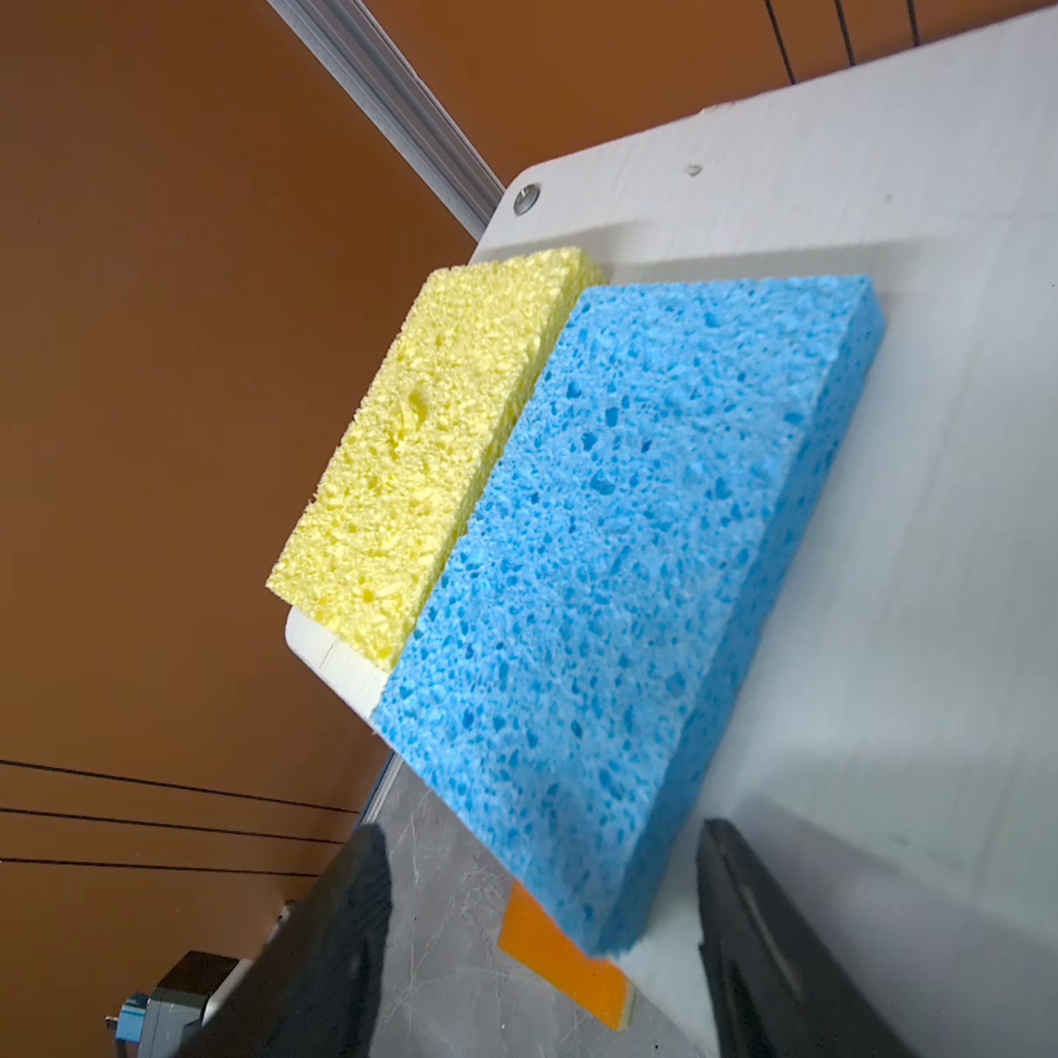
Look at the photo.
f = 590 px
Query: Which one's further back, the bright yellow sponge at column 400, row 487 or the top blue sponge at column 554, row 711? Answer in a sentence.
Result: Of the bright yellow sponge at column 400, row 487 and the top blue sponge at column 554, row 711, the one sitting further away is the bright yellow sponge.
